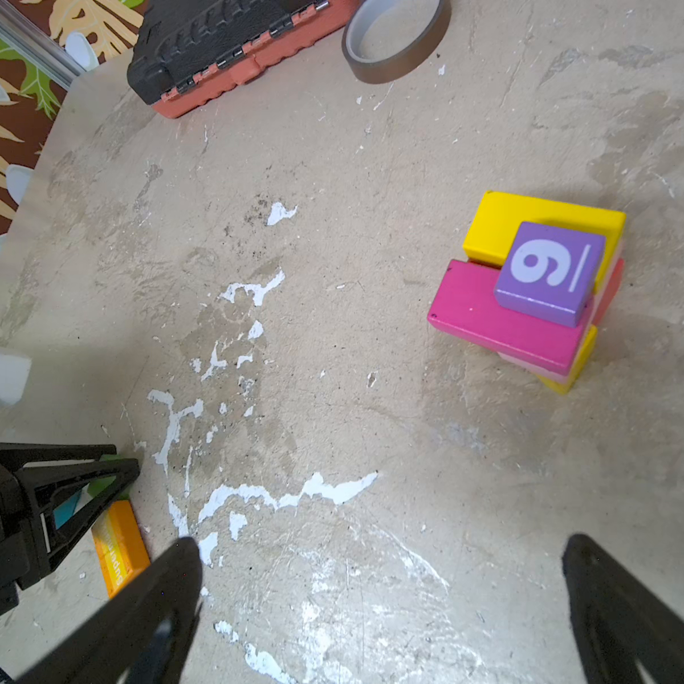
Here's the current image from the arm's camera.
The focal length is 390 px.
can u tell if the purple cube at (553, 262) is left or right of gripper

Right, judging by the image.

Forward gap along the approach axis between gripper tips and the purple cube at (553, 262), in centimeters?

I'd say 7.3 centimeters.

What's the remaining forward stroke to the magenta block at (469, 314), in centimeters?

8.8 centimeters from the fingertips.

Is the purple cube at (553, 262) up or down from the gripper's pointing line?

In the tool frame, the vertical direction toward the purple cube at (553, 262) is up.

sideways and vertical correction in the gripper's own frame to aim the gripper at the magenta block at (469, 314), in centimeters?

Go 4.0 centimeters to the right and 2.3 centimeters up.

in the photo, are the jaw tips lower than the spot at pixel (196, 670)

No.

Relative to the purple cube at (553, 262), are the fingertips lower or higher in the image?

In the image, the fingertips appear lower than the purple cube at (553, 262).

